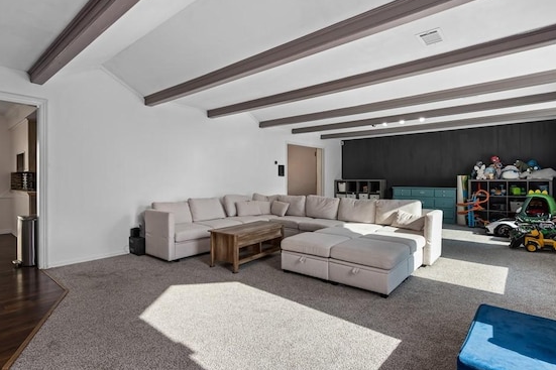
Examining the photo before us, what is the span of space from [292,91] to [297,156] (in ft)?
15.6

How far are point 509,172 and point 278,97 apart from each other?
5669mm

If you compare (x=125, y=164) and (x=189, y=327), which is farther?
(x=125, y=164)

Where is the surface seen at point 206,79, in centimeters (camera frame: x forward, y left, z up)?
(419, 95, 141)

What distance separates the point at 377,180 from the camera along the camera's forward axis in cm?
926

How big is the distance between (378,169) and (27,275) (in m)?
8.60

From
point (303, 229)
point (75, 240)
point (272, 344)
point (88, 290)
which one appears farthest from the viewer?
point (303, 229)

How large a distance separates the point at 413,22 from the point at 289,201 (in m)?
4.11

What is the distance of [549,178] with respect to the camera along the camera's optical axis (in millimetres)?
6739

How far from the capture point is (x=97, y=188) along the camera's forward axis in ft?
15.1

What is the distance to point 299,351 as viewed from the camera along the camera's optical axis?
7.11 ft

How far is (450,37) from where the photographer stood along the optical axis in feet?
10.1

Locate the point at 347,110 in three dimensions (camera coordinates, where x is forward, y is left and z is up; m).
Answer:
(6.06, -1.33, 1.43)

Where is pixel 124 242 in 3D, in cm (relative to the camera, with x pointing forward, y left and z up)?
(490, 240, -90)

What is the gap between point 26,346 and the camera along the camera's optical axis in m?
2.23

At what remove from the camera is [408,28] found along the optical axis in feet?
9.77

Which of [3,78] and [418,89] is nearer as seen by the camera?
[3,78]

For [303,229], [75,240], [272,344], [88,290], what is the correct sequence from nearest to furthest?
1. [272,344]
2. [88,290]
3. [75,240]
4. [303,229]

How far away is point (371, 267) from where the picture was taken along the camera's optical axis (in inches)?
126

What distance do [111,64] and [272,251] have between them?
3.52 metres

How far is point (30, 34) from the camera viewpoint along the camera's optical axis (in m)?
3.06

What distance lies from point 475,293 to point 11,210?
27.9ft

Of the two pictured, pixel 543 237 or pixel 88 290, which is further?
pixel 543 237
